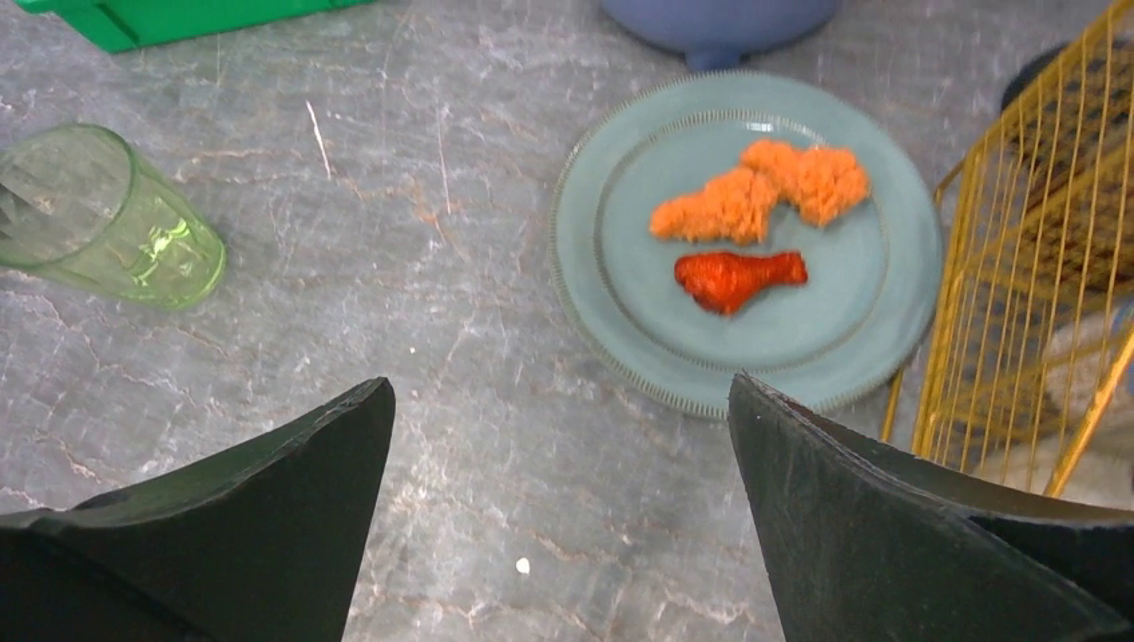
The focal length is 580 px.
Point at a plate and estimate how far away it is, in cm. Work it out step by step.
Pixel: (820, 337)
Endpoints: (553, 256), (940, 231)
Apparent size = √((940 - 553)² + (256 - 231)²) = 388 px
True size ≈ 21.7 cm
Distance = focal length × true size / apparent size = 580 × 21.7 / 388 = 32.4 cm
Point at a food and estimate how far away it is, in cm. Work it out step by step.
Pixel: (722, 277)
Endpoints: (679, 283), (803, 283)
Apparent size = 803 - 679 = 124 px
True size ≈ 7.1 cm
Distance = focal length × true size / apparent size = 580 × 7.1 / 124 = 33.2 cm
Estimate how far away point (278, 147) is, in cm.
39.8
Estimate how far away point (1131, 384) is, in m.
0.201
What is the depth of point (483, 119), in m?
0.392
